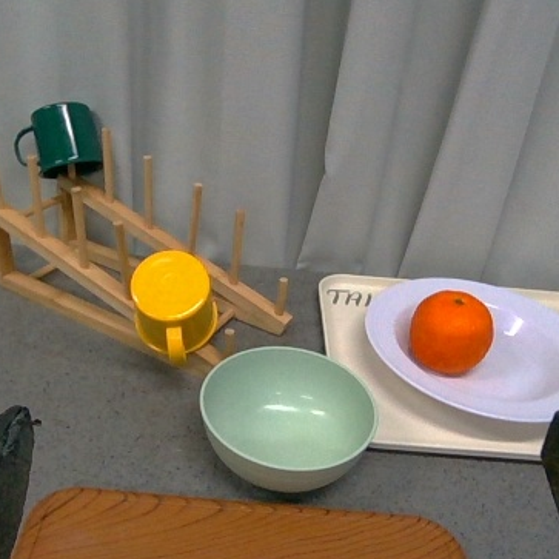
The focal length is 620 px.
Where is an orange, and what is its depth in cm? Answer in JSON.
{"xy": [450, 331], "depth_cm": 55.8}
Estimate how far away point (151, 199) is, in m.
0.681
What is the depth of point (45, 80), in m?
0.683
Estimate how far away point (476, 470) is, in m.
0.505
